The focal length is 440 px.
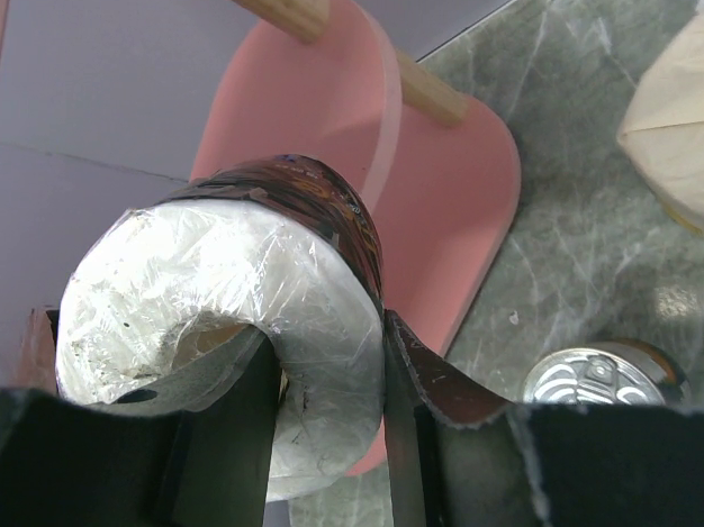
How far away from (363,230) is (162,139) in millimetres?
442

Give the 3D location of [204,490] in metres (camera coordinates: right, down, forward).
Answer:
(-0.022, 0.034, 0.065)

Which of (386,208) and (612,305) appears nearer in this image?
(612,305)

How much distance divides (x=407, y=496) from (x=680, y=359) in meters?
0.301

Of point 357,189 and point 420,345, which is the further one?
point 357,189

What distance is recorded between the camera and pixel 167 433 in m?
0.051

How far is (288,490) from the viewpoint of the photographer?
0.135 metres

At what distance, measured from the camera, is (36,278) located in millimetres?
435

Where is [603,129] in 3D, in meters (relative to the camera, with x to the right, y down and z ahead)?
(0.191, -0.102, 0.333)

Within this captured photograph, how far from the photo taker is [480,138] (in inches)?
14.62

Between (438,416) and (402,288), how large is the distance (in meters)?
0.352

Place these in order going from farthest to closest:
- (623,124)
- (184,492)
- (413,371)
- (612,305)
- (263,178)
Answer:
(612,305) → (623,124) → (263,178) → (413,371) → (184,492)

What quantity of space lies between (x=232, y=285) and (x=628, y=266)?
0.305 m

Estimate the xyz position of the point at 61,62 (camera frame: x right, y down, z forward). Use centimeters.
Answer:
(-25.2, -17.4, 37.7)

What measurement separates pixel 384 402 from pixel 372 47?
0.616 ft

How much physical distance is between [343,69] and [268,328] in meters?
0.183

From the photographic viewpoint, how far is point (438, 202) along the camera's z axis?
0.394 m

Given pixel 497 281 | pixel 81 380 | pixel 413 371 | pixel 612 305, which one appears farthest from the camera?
pixel 497 281

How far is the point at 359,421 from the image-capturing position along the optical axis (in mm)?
128

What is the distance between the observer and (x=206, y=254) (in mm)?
114

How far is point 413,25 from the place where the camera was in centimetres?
42.3

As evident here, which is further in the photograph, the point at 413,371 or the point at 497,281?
the point at 497,281

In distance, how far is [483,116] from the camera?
1.217ft
